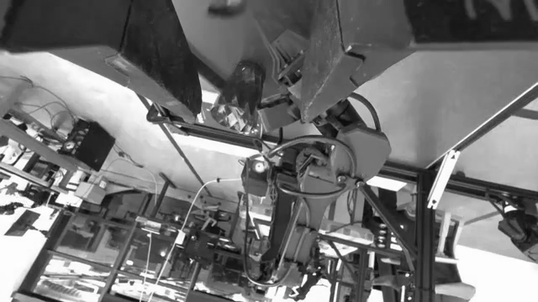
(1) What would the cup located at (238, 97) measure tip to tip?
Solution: The maximum extent of the cup located at (238, 97) is roughly 12.7 cm.
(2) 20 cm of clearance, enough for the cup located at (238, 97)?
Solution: yep
